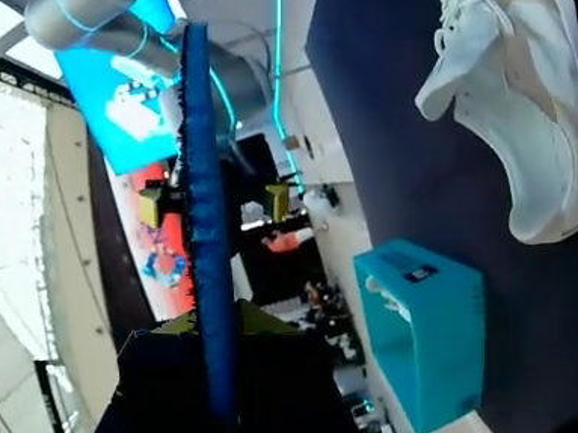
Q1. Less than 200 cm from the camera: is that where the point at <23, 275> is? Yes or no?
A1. no

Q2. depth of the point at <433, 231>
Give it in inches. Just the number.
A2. 22.9

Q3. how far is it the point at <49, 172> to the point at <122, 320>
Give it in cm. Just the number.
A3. 357.2

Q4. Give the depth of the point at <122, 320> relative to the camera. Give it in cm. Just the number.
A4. 611.4

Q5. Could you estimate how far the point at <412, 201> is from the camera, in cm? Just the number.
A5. 64.1

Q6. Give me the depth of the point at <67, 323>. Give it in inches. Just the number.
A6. 182.2

